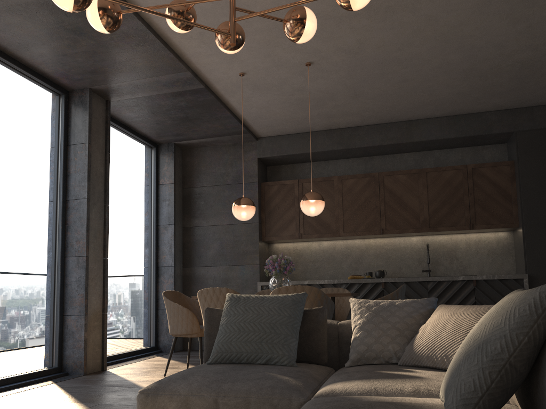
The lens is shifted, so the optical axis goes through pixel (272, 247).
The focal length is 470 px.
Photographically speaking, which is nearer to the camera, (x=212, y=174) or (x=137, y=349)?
(x=137, y=349)

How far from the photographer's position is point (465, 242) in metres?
6.42

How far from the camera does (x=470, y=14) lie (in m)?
3.92

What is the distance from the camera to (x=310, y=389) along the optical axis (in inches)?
85.5

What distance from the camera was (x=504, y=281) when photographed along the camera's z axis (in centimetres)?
572

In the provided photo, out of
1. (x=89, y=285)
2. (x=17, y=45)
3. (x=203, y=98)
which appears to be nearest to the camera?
(x=17, y=45)

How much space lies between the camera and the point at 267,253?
7112mm

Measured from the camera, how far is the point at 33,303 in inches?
177

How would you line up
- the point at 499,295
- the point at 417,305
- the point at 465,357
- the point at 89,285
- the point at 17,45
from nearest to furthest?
the point at 465,357
the point at 417,305
the point at 17,45
the point at 89,285
the point at 499,295

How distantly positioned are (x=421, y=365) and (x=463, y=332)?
10.5 inches

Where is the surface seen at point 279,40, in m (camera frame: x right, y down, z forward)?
(0.06, -1.88, 4.25)

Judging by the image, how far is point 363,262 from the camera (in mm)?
6759

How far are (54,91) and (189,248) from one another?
2.84 meters

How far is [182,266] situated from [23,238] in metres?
2.76

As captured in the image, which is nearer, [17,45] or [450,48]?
[17,45]

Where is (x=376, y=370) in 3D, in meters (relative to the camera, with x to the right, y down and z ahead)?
(0.51, 0.61, 2.32)

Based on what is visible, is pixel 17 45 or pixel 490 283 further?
pixel 490 283

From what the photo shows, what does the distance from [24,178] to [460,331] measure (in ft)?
13.4

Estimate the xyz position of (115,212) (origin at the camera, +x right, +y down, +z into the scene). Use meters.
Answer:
(-1.96, -0.44, 5.87)

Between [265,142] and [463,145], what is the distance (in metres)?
2.74

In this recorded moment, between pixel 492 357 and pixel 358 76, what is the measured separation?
4290 millimetres

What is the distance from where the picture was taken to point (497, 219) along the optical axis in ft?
19.7

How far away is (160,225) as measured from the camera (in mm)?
6781
